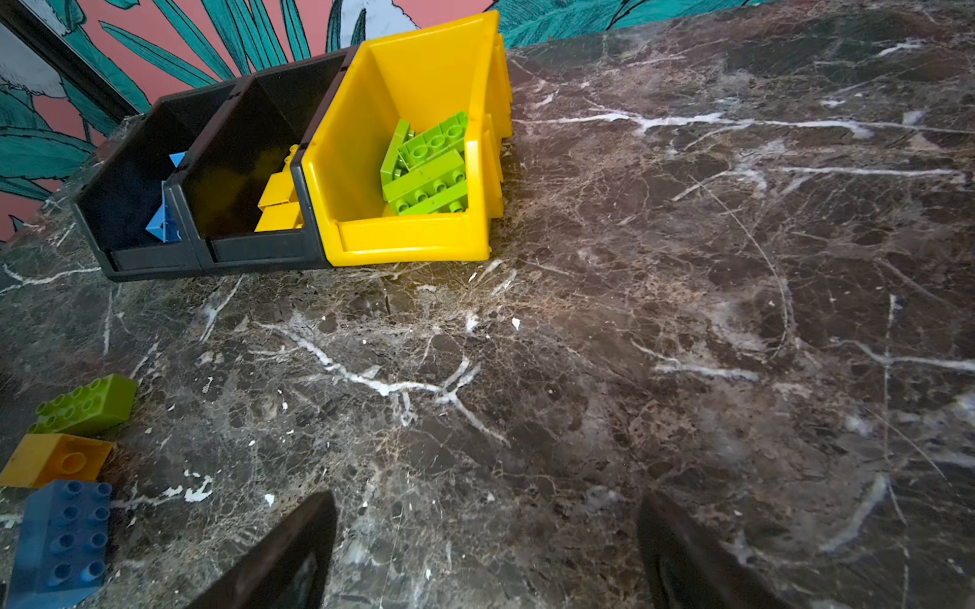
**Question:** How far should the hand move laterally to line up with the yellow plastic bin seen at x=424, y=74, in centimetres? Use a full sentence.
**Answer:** For the fingers to line up with the yellow plastic bin seen at x=424, y=74, the hand should shift 4.7 cm left.

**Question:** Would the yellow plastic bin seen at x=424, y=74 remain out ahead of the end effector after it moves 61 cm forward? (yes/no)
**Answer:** no

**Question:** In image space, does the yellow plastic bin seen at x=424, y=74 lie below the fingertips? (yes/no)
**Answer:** No.

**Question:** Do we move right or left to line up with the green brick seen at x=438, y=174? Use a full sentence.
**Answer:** To center on the green brick seen at x=438, y=174, the arm must translate left.

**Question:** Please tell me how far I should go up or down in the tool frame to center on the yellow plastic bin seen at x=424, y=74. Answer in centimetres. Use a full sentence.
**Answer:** In the gripper's frame, the vertical correction needed to align with the yellow plastic bin seen at x=424, y=74 is 12.9 cm up.

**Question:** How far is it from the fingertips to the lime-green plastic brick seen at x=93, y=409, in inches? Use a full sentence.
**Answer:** Measured from the fingertips, the lime-green plastic brick seen at x=93, y=409 is 12.9 in away.

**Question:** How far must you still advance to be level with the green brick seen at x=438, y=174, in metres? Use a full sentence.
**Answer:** To be level with the green brick seen at x=438, y=174, the gripper must still advance 0.211 m.

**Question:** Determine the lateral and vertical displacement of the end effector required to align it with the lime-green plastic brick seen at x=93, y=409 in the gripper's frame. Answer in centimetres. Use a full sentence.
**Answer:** In the tool frame, pointing the fingers straight at the lime-green plastic brick seen at x=93, y=409 calls for a shift of 28.6 cm left and 8.3 cm down.

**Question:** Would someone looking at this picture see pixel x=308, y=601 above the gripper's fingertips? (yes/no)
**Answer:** No.

